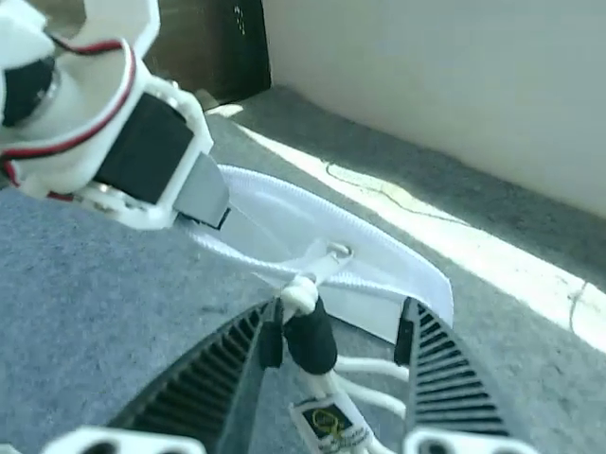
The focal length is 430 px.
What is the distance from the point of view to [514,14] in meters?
0.422

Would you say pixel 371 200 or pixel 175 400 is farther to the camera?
pixel 371 200

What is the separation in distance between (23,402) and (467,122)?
20.56 inches

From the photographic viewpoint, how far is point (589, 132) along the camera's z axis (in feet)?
1.385

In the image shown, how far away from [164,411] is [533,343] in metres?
0.326

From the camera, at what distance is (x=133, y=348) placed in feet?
1.154

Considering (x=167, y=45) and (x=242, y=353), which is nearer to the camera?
(x=242, y=353)

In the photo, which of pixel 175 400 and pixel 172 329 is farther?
pixel 172 329

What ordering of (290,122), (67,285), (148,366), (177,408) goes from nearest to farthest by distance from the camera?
(177,408) → (148,366) → (67,285) → (290,122)

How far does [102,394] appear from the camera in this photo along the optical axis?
1.054ft

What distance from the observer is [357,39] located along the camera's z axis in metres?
0.589

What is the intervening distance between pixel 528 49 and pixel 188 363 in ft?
1.517

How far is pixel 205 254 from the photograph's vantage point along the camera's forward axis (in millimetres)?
436

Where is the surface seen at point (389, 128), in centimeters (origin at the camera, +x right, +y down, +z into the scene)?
(11.0, -14.5, 62.1)

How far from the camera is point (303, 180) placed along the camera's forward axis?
0.537m

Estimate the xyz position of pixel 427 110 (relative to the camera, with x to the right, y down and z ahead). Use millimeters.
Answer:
(148, -153, 557)

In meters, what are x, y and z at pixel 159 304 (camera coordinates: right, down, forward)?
(-0.140, 0.070, 0.388)

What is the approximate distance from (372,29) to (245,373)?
557mm

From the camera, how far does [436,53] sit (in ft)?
1.670

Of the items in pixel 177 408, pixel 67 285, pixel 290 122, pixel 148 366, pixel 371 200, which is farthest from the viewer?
pixel 290 122

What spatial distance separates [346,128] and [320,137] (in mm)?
49

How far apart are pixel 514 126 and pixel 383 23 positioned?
211mm

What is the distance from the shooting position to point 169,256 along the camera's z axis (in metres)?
0.437
